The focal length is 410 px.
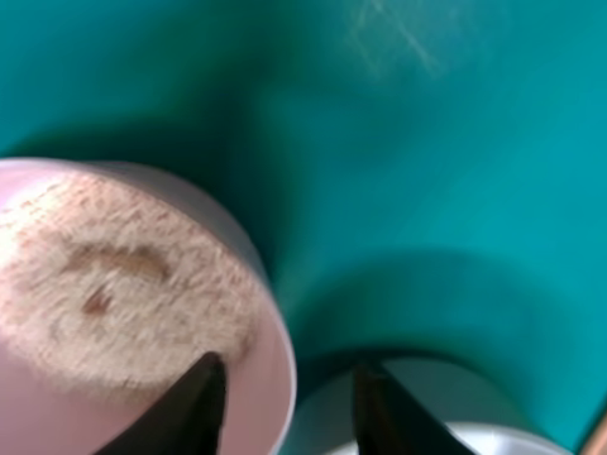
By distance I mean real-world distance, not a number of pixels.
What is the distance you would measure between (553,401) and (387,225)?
0.112 meters

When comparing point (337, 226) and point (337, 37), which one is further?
point (337, 226)

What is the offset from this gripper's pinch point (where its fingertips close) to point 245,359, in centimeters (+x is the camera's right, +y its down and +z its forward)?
(-1.6, 1.1, 4.5)

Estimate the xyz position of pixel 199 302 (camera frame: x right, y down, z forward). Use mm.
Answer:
(-36, 26, 140)

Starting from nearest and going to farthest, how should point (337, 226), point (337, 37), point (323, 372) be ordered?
point (337, 37) → point (337, 226) → point (323, 372)

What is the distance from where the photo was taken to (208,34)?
12.2cm

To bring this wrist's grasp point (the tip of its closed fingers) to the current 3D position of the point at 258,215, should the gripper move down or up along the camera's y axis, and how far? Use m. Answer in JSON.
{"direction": "up", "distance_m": 0.038}

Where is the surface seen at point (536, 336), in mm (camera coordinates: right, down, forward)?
(92, 43, 164)

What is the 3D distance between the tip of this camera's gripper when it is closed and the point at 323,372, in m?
0.080

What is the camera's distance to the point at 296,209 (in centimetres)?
14.3

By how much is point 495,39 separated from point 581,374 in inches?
5.47

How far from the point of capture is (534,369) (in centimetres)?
17.0

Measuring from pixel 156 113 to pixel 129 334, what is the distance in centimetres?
7.6

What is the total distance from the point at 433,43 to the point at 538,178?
0.191 ft

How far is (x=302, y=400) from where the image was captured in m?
0.171

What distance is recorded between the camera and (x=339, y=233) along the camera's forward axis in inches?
5.77

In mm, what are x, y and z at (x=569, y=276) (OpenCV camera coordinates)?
(99, 18, 154)

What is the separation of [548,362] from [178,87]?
17.5cm

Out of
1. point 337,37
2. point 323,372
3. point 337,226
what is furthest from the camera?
point 323,372

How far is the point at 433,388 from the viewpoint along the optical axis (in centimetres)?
14.0

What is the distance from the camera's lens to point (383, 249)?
14.9 cm

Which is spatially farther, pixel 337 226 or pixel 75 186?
pixel 337 226

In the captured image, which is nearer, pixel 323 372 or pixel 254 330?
pixel 254 330

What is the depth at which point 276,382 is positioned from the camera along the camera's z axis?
0.124 m

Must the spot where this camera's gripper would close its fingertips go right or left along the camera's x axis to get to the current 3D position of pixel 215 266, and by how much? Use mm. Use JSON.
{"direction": "left", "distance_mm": 25}

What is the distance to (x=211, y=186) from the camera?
0.139m
